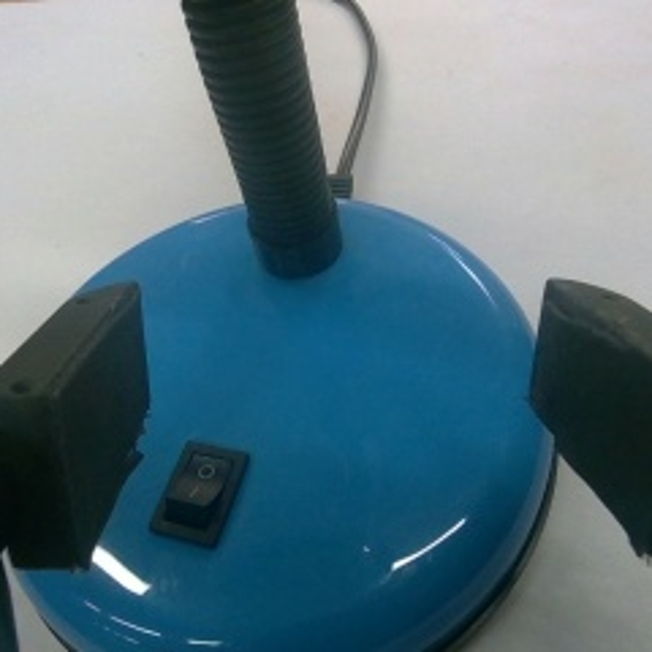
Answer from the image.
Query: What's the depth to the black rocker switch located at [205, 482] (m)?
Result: 0.121 m.
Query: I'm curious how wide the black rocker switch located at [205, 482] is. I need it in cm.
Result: 1.4 cm.
